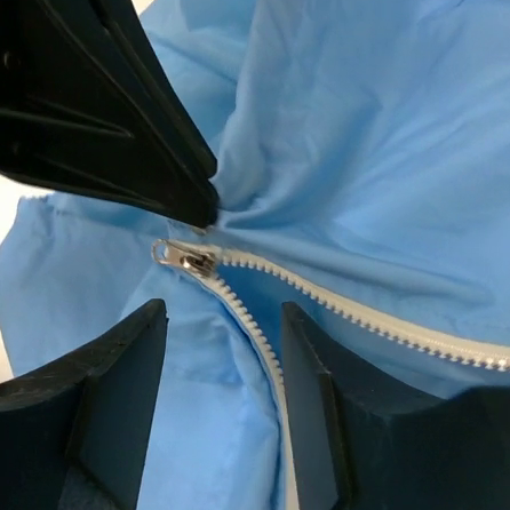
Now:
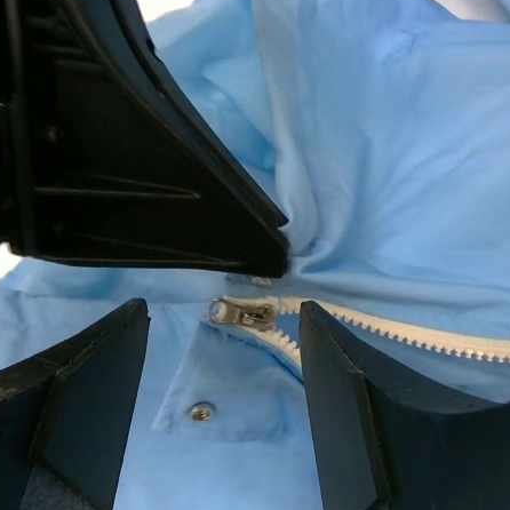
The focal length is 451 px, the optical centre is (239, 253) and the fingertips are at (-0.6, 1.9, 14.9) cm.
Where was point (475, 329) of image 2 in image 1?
[414, 316]
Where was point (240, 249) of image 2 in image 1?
[167, 194]
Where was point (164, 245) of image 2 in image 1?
[104, 178]
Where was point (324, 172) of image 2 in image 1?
[289, 129]
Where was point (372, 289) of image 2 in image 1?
[308, 256]
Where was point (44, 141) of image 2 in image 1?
out of view
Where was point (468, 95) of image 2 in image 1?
[487, 62]
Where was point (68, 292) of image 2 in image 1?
[92, 215]
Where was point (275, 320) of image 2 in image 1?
[216, 269]
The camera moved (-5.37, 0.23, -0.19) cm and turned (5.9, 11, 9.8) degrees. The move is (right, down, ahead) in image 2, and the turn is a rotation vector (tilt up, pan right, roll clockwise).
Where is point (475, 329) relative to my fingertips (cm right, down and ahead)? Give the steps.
Same point in image 1: (414, 316)
Lens distortion: small
Without the rotation = (414, 316) rotated by (-5.9, -11, -9.8) degrees = (334, 337)
Parallax in x = 334 - 475 = -141 px
Pixels from centre = 334 - 239 = 95 px
Depth = (focal length × move right - pixels from centre × move ahead) / parallax = (451 × (-5.37) - 95 × (-0.19)) / (-141) = (-2421.87 - (-18.05)) / (-141) = -2403.82 / (-141) = 17.0 cm
Right of the camera = (x - centre x) × depth / focal length = (475 - 239) × 17.0 / 451 = 8.9 cm
Down from the camera = (y - centre y) × depth / focal length = (329 - 253) × 17.0 / 451 = 2.9 cm
From the fingertips = (right, down, depth) - fingertips = (8.9, 2.9, 17.0) - (-0.6, 1.9, 14.9) = (9.5, 1.0, 2.1) cm
Between the fingers? no
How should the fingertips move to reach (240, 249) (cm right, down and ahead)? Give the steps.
Same point in image 1: (167, 194)
Lens distortion: small
Without the rotation = (167, 194) rotated by (-5.9, -11, -9.8) degrees = (70, 260)
Parallax in x = 70 - 240 = -170 px
Pixels from centre = 70 - 239 = -169 px
Depth = (focal length × move right - pixels from centre × move ahead) / parallax = (451 × (-5.37) - (-169) × (-0.19)) / (-170) = (-2421.87 - 32.11) / (-170) = -2453.98 / (-170) = 14.4 cm
Right of the camera = (x - centre x) × depth / focal length = (240 - 239) × 14.4 / 451 = 0.0 cm
Down from the camera = (y - centre y) × depth / focal length = (249 - 253) × 14.4 / 451 = -0.1 cm
From the fingertips = (right, down, depth) - fingertips = (0.0, -0.1, 14.4) - (-0.6, 1.9, 14.9) = (0.6, -2.0, -0.5) cm
Between the fingers? maybe
